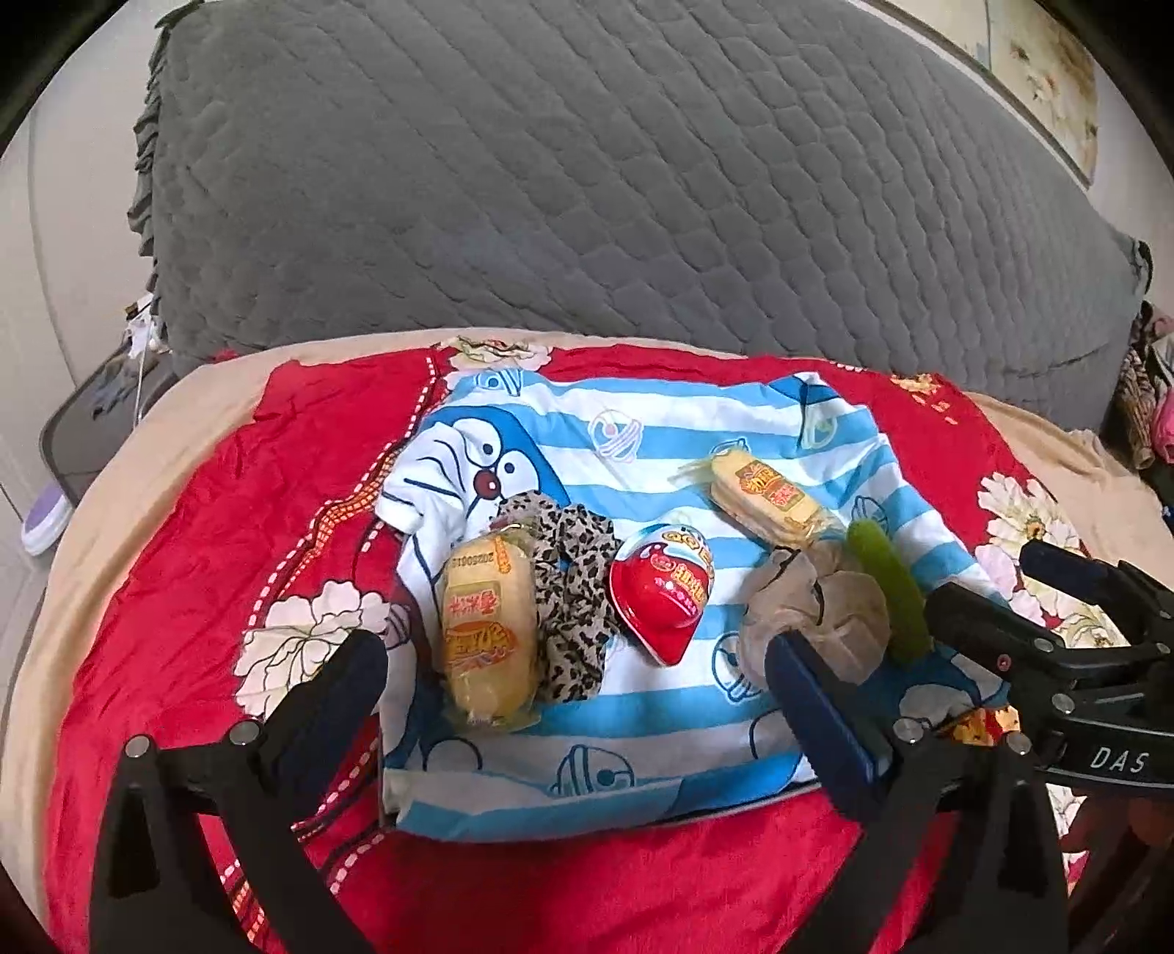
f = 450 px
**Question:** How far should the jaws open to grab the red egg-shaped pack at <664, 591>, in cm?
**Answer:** 4.8 cm

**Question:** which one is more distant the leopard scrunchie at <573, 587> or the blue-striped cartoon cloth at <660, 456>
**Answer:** the blue-striped cartoon cloth

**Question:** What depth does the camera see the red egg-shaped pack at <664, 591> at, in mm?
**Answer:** 193 mm

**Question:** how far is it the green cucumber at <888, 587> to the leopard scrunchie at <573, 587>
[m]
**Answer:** 0.164 m

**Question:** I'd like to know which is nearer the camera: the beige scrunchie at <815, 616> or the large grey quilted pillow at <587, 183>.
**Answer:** the beige scrunchie

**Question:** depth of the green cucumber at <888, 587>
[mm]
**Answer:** 192 mm

